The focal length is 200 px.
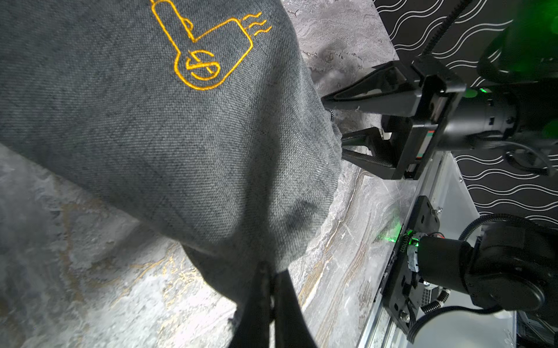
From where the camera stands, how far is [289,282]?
3.13 inches

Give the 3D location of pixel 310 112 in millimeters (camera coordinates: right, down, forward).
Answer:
(27, -38, 148)

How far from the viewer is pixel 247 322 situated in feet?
0.201

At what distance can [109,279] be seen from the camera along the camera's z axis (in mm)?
124

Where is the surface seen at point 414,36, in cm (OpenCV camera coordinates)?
(28.5, -24.5, 39.7)

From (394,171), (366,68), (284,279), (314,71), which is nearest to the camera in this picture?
(284,279)

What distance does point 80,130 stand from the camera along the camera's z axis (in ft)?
0.325

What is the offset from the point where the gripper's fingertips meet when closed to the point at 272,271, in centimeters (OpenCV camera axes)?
(-0.1, -0.1, 0.2)

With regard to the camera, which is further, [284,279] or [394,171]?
[394,171]

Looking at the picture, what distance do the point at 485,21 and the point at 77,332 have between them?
60.5 cm

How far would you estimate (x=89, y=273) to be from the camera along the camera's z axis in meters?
0.120

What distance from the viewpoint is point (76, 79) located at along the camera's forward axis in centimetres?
9.7

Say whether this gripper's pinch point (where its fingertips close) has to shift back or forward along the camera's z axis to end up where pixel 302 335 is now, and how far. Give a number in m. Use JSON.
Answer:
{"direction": "back", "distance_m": 0.038}

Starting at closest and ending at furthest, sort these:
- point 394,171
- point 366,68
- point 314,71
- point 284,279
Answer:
1. point 284,279
2. point 394,171
3. point 314,71
4. point 366,68

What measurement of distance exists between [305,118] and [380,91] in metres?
0.106

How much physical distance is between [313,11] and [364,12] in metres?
0.141

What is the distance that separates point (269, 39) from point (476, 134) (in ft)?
0.635

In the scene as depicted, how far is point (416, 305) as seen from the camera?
0.904 feet

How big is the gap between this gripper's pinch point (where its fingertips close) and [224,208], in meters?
0.042

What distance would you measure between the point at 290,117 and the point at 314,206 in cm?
5.8

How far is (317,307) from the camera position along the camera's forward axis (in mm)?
205

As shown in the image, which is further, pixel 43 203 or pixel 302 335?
pixel 43 203

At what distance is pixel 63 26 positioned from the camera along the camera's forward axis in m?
0.098

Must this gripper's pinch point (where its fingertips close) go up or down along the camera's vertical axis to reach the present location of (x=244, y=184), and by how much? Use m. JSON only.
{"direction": "up", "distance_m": 0.040}

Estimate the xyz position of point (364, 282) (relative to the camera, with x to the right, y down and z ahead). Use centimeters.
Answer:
(11.5, 14.2, 25.0)

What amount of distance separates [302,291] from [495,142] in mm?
215
